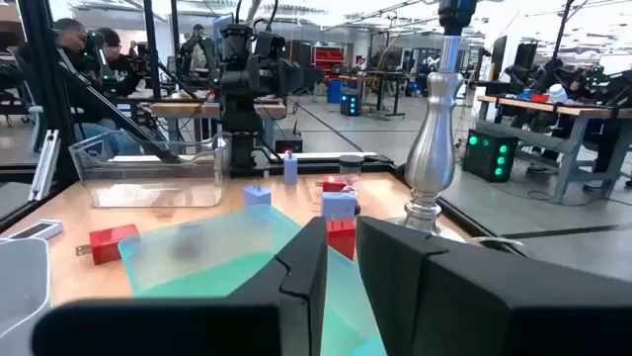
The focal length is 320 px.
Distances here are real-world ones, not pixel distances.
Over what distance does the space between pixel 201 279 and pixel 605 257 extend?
264.4 centimetres

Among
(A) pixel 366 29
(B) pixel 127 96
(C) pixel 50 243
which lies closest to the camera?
(C) pixel 50 243

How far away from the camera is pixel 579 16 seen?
145.39 inches

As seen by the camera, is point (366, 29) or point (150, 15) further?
point (366, 29)

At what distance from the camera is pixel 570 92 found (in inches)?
112.47

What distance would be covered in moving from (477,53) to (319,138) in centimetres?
255.2

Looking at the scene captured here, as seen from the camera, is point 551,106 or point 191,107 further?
point 551,106

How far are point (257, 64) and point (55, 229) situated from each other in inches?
15.37

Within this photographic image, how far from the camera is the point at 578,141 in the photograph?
276.1 centimetres

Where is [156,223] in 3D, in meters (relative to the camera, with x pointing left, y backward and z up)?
(0.255, -0.515, -0.075)

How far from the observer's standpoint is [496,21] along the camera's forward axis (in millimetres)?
4372

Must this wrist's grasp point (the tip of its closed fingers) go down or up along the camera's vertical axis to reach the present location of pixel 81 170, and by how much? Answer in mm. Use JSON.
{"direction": "up", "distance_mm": 30}

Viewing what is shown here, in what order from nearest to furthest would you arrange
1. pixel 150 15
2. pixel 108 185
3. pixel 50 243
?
1. pixel 50 243
2. pixel 108 185
3. pixel 150 15

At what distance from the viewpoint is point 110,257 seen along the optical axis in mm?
413

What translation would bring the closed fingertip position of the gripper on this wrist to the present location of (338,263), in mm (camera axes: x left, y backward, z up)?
(-13, -221, -70)

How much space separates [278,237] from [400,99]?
5.750 meters

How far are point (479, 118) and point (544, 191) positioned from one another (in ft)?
3.520

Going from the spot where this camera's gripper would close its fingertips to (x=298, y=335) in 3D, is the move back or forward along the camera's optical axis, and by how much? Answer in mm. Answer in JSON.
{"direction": "back", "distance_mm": 63}

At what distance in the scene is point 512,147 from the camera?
325.7 cm

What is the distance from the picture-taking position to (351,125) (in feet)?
15.835

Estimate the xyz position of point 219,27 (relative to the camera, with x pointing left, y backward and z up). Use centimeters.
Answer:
(18.2, -60.8, 28.5)

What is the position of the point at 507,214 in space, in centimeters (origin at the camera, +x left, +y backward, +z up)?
(-158.9, -264.1, -30.6)

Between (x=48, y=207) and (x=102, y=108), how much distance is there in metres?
0.217

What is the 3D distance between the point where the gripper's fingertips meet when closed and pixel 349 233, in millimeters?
310

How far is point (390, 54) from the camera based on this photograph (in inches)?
194.62

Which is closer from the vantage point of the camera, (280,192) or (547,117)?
(280,192)

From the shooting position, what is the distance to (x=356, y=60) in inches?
196.33
